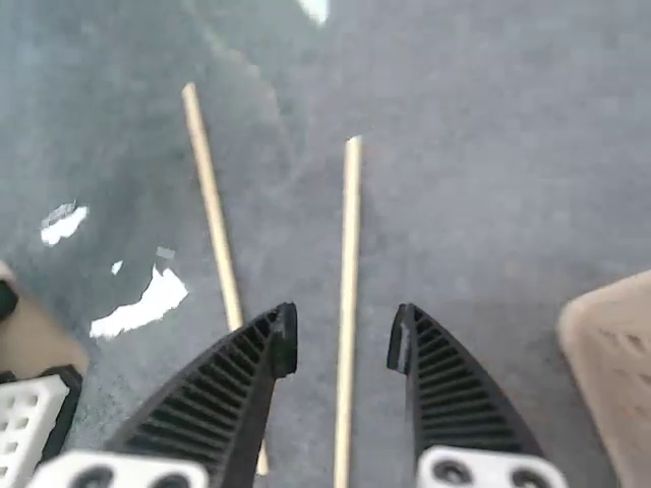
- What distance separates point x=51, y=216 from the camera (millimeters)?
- Approximately 226 millimeters.
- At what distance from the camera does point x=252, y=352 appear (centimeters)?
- Roughly 10.9 centimeters.
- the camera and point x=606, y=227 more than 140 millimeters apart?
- Yes
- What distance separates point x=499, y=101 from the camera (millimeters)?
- Its depth is about 243 millimeters.
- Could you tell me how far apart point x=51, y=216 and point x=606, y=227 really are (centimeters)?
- ~27.8 centimeters
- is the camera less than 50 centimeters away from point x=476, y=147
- Yes
